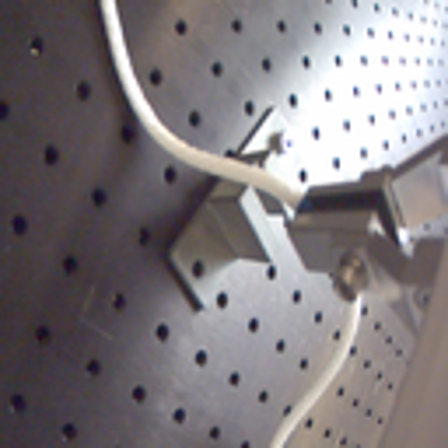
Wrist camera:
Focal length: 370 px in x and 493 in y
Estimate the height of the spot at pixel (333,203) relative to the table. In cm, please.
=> ~7.0 cm
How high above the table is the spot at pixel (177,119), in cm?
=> ~0.0 cm
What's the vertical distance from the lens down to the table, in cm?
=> ~15.1 cm
